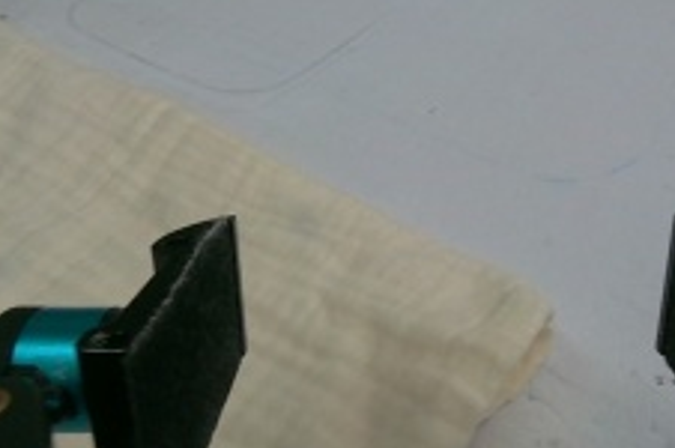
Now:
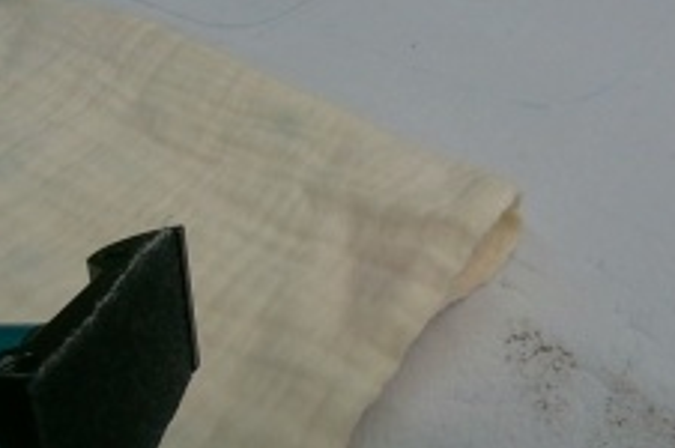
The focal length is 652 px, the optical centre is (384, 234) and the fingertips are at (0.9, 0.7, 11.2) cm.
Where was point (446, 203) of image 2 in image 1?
[474, 325]
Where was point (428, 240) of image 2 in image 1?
[452, 360]
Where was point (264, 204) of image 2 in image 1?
[279, 314]
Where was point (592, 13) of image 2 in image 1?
[619, 69]
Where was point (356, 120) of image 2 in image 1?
[377, 219]
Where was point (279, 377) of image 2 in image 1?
out of view
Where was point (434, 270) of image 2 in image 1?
[458, 395]
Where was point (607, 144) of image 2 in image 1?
[639, 226]
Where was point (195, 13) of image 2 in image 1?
[208, 84]
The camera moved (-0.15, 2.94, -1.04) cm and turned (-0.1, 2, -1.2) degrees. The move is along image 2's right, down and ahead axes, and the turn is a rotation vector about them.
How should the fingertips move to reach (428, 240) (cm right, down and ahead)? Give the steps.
In image 1: (452, 360)
Lens distortion: small
Corrected for the turn = (452, 360) rotated by (0.1, -2, 1.2) degrees = (426, 360)
Disparity in y = 360 - 240 = 120 px
Pixels from centre = 360 - 234 = 126 px
Depth = (focal length * move down - pixels from centre * move ahead) / disparity = (652 * 2.94 - 126 * (-1.04)) / 120 = (1916.88 - (-131.04)) / 120 = 2047.92 / 120 = 17.1 cm
Right of the camera = (x - centre x) * depth / focal length = (428 - 384) * 17.1 / 652 = 1.2 cm
Down from the camera = (y - centre y) * depth / focal length = (240 - 234) * 17.1 / 652 = 0.2 cm
From the fingertips = (right, down, depth) - fingertips = (1.2, 0.2, 17.1) - (0.9, 0.7, 11.2) = (0.3, -0.5, 5.9) cm
Between the fingers? no
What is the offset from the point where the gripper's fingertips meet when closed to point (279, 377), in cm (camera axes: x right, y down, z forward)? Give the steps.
In image 1: out of view, so can't triangulate
Depth: about 15.7 cm
Right of the camera = (x - centre x) * depth / focal length = (279 - 384) * 15.7 / 652 = -2.5 cm
Down from the camera = (y - centre y) * depth / focal length = (377 - 234) * 15.7 / 652 = 3.4 cm
From the fingertips = (right, down, depth) - fingertips = (-2.5, 3.4, 15.7) - (0.9, 0.7, 11.2) = (-3.4, 2.7, 4.5) cm
Between the fingers? no
